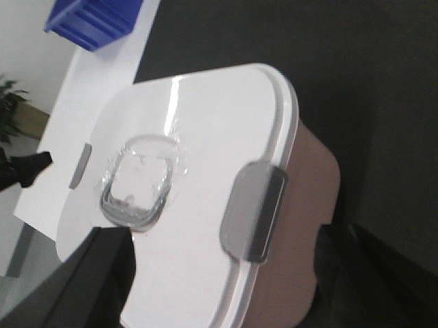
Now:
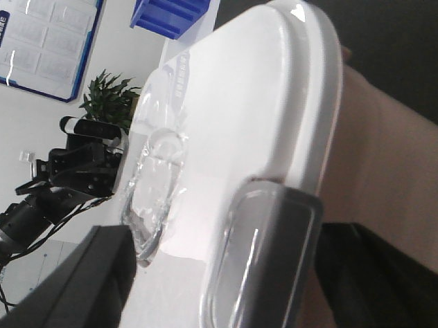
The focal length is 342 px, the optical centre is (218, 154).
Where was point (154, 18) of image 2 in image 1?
[73, 28]
